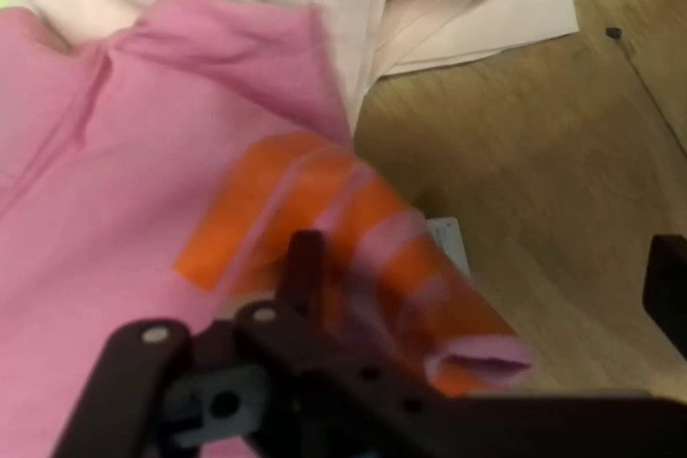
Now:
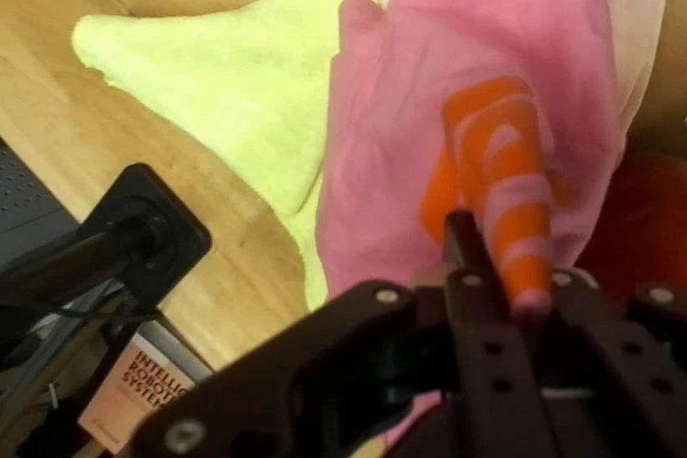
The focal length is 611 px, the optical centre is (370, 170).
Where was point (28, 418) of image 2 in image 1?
out of view
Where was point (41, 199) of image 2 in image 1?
out of view
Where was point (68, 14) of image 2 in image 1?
out of view
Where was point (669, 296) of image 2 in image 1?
on the gripper
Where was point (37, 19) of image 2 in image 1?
out of view
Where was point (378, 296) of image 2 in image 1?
on the gripper
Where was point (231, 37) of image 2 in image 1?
out of view
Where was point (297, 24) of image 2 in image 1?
out of view
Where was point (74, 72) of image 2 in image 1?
out of view
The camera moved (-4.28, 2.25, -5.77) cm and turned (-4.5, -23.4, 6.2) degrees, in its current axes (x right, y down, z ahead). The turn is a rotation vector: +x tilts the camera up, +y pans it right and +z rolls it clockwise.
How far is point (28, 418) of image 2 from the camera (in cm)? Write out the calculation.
Same point in image 1: out of view, so can't triangulate
Depth ≈ 149.7 cm
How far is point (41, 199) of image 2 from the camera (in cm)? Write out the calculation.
Same point in image 1: out of view, so can't triangulate
Depth ≈ 113.9 cm
